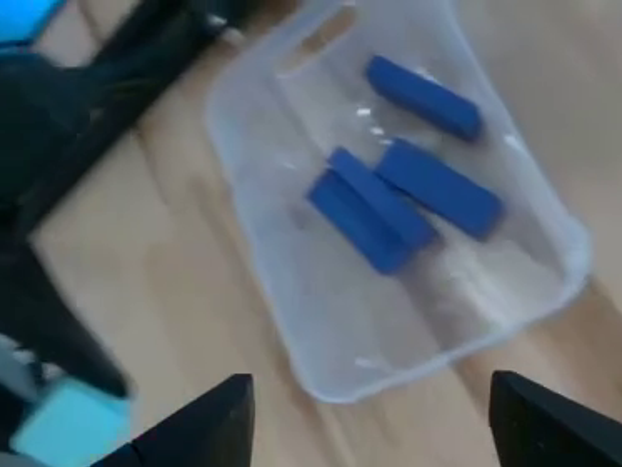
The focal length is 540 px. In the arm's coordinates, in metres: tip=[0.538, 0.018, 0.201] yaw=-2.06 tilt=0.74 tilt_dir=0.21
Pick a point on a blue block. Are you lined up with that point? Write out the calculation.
Blue block: at (414, 92)
Spot straight below the gripper: (543, 399)
Offset right in the picture: about -0.054 m
Offset up in the picture: about 0.171 m
Picture right, in the arm's axes = (cos(yaw), sin(yaw)) = (cos(-2.06), sin(-2.06)) = (-0.470, -0.883)
Picture up, in the arm's axes = (-sin(yaw), cos(yaw)) = (0.883, -0.470)
Move = offset right * picture right + offset up * picture up = -0.054 * (-0.470, -0.883) + 0.171 * (0.883, -0.470) = (0.176, -0.033) m
Target = tip + move = (0.538, 0.018) + (0.176, -0.033) = (0.714, -0.015) m
Distance to move = sqrt(0.176^2 + (-0.033)^2) = 0.179 m
Lined up (within 0.02 m)? 0.179 >= 0.02, so no
